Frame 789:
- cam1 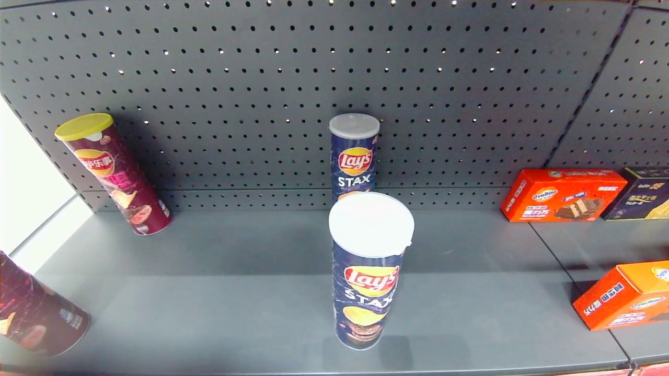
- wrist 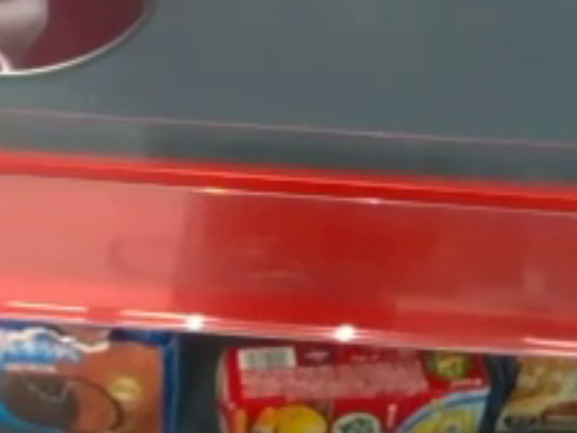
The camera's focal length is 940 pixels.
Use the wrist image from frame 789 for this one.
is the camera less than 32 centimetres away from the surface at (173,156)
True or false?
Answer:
True
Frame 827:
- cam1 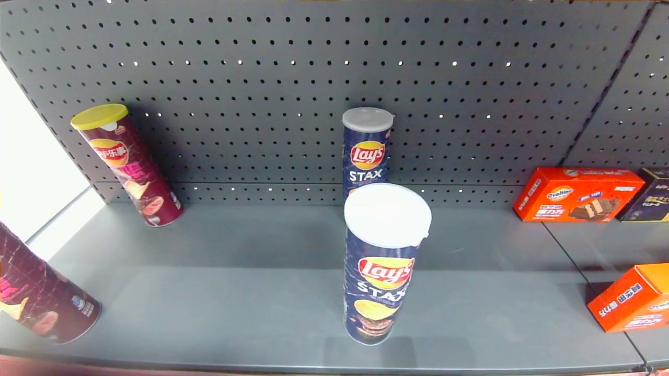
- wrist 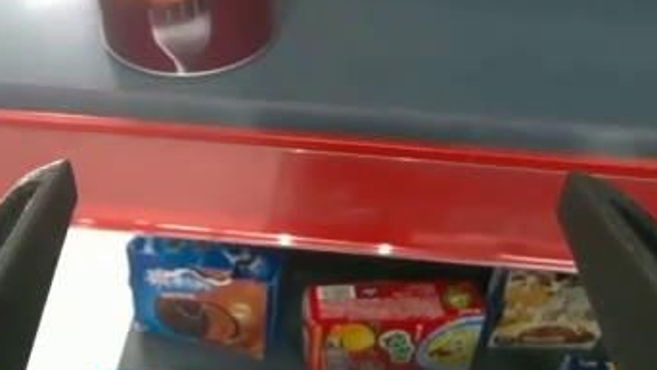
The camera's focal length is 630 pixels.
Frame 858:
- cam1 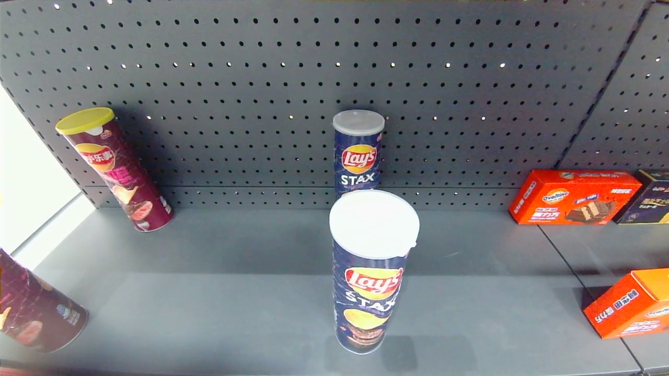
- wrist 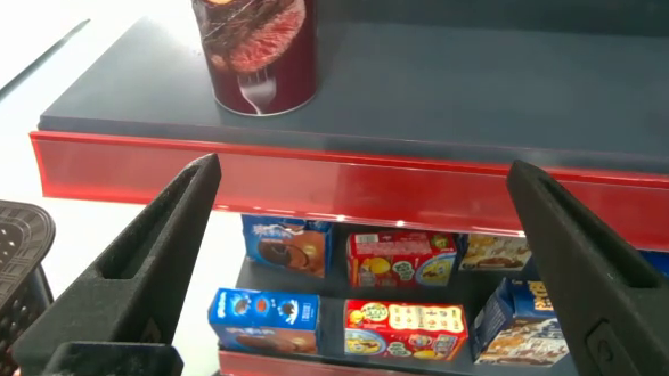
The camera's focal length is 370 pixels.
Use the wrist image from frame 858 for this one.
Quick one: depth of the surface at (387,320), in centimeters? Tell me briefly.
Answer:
Looks like 48.2 centimetres.
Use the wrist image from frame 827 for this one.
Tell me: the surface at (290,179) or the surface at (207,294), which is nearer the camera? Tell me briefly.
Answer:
The surface at (290,179) is closer to the camera.
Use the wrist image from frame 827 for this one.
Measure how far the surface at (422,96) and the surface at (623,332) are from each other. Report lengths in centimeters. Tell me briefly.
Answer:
approx 13.2 centimetres
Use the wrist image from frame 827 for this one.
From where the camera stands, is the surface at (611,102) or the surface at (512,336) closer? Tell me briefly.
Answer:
The surface at (611,102), it seems.
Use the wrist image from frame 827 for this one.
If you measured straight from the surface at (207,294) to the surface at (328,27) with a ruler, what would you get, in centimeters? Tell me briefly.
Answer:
Roughly 37.8 centimetres.
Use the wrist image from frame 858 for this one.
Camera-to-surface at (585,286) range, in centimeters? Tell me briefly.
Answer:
8.6 centimetres, roughly.
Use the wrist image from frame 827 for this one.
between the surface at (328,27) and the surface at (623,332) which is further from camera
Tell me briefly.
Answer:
The surface at (328,27) is the more distant one.
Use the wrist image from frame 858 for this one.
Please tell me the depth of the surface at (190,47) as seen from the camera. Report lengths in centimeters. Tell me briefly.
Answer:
The camera is 28.0 centimetres from the surface at (190,47).
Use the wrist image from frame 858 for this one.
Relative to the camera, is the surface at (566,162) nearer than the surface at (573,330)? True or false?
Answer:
False
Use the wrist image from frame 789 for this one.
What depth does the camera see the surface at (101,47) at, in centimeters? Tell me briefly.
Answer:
22.9 centimetres or so.
